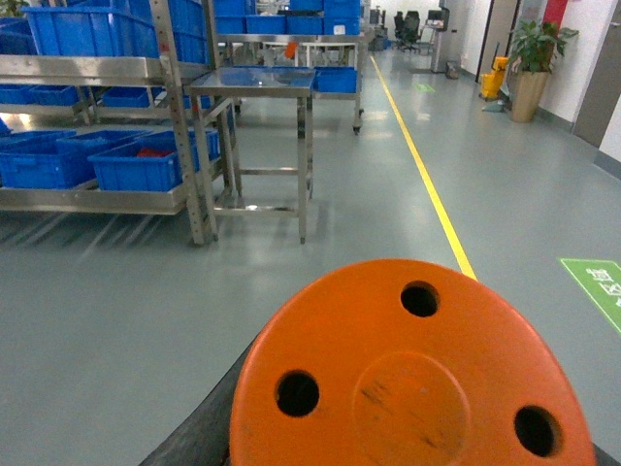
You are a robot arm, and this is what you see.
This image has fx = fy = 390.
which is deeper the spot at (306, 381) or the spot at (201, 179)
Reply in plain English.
The spot at (201, 179) is the more distant one.
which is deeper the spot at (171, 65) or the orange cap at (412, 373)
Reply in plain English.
The spot at (171, 65) is the more distant one.
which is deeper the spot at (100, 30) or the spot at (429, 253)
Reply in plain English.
The spot at (429, 253) is the more distant one.
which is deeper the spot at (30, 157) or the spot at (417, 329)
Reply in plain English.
The spot at (30, 157) is the more distant one.
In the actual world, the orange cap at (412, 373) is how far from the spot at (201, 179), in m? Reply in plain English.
Approximately 2.19 m.
